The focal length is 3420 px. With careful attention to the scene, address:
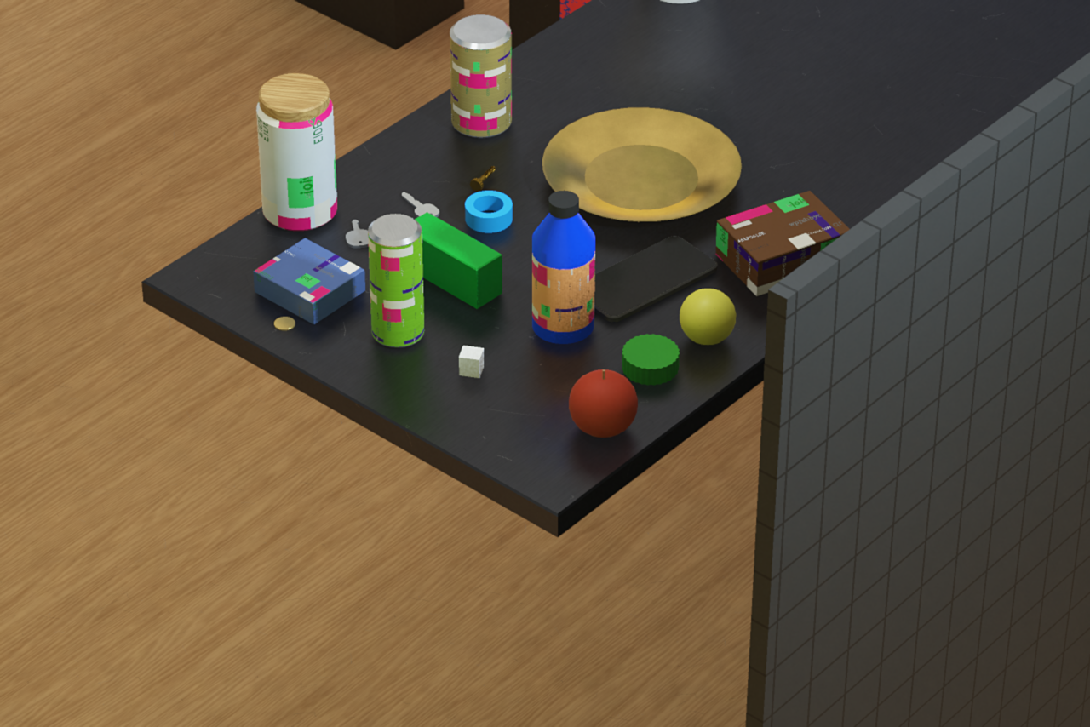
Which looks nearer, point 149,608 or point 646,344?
point 646,344

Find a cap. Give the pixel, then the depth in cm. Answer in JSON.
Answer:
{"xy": [651, 359], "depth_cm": 339.7}

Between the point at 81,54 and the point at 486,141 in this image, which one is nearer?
the point at 486,141

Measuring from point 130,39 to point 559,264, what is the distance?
89.75 inches

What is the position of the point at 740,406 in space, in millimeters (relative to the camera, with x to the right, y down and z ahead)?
(273, 60, 4784)

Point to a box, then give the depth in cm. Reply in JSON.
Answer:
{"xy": [309, 281], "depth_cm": 348.5}

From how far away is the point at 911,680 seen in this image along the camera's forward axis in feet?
11.12

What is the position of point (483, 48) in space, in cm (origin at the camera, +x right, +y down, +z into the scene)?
(-6.6, -33.7, 366.0)

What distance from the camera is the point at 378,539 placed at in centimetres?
456.2

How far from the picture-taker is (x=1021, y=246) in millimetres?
3169

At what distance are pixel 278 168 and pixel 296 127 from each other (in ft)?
0.19

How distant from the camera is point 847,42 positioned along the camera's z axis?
3889 mm

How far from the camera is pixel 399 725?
168.67 inches

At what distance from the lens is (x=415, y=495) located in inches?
182.37

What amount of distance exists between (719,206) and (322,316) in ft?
1.50

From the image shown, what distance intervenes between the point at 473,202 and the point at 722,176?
270 millimetres

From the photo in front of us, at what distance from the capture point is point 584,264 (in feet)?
11.15

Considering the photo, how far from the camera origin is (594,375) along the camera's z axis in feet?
10.86

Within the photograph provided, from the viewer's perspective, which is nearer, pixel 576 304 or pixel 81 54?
pixel 576 304
